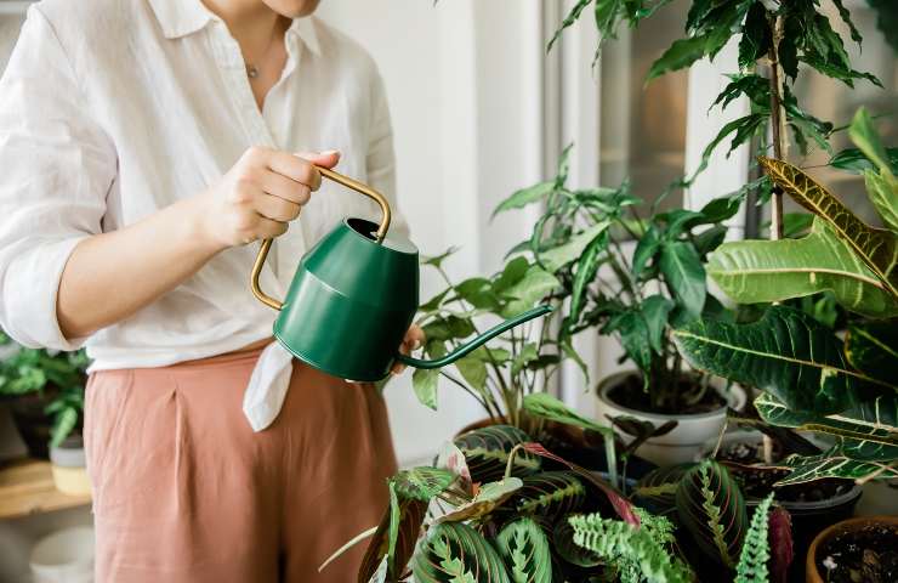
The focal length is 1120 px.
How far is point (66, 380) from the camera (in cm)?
210.2
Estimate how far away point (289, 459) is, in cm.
137.2
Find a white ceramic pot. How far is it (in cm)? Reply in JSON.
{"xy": [680, 434], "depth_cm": 153.6}
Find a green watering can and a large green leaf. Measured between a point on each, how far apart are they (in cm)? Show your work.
Green watering can: pixel (357, 299), depth ~ 103.2 cm
Large green leaf: pixel (780, 360), depth ~ 95.3 cm
Difference across the image ~ 37.1 cm
Depth difference = 103.2 - 95.3 = 7.9 cm
Total distance = sqrt(difference across the image**2 + depth difference**2) = sqrt(37.1**2 + 7.9**2) = 37.9 cm
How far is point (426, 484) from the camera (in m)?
1.01
